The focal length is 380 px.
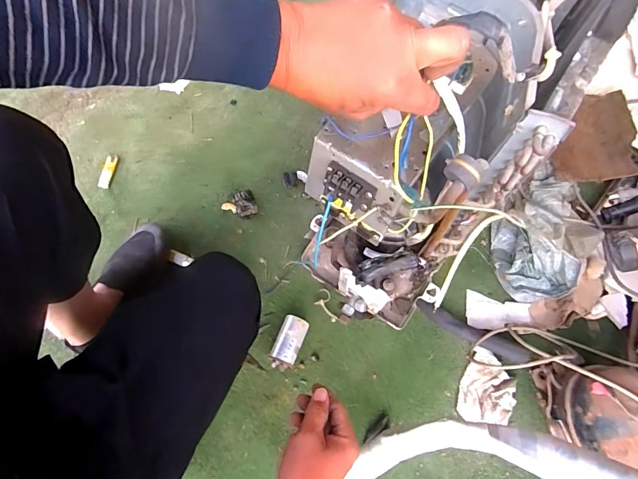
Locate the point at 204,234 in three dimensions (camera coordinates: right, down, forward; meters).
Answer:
(-0.251, -0.010, 0.835)

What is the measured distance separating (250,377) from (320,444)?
0.373 metres

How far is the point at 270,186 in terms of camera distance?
2.910 feet

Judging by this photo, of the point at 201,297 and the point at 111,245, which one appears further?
the point at 111,245

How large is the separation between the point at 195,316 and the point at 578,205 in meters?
0.881

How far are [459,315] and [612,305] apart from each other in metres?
0.323

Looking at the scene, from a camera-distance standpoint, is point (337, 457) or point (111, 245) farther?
point (111, 245)

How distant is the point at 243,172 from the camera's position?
35.41 inches

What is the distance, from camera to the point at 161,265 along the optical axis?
76.6cm

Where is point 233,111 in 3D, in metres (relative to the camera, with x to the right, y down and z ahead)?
(-0.218, -0.324, 0.972)

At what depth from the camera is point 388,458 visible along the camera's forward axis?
1.894ft

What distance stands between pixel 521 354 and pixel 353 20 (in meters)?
0.701

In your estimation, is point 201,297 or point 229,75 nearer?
point 229,75

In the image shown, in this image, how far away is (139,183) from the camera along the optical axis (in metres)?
0.886

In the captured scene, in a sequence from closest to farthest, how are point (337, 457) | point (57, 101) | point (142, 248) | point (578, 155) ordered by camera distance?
point (337, 457), point (142, 248), point (578, 155), point (57, 101)

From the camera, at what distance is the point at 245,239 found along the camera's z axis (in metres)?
0.844

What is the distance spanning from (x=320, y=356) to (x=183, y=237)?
0.385 meters

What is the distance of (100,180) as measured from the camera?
0.884m

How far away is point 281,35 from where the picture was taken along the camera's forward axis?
280mm

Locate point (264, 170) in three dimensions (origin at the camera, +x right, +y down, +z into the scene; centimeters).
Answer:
(-12.7, -16.2, 89.9)

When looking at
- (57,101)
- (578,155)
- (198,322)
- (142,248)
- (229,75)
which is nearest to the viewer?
(229,75)

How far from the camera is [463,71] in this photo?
41.4 cm

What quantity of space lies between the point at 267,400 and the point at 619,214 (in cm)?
85.5
